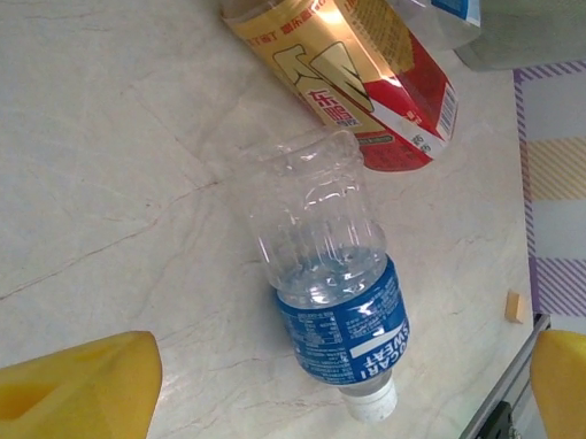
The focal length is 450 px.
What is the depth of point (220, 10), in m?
0.224
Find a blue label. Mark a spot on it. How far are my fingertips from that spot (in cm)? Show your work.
Where the fingertips would meet: pixel (345, 356), depth ≈ 9.3 cm
Blue label: pixel (338, 299), depth ≈ 21.0 cm
Forward = object depth - fingertip depth = 21.0 - 9.3 = 11.7 cm
Right of the fingertips ≈ -0.2 cm
Down from the fingertips ≈ 1.8 cm
Distance = √(forward² + right² + down²) = √(11.7² + (-0.2)² + 1.8²) = 11.8 cm
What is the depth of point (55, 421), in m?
0.061
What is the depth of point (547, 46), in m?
0.410
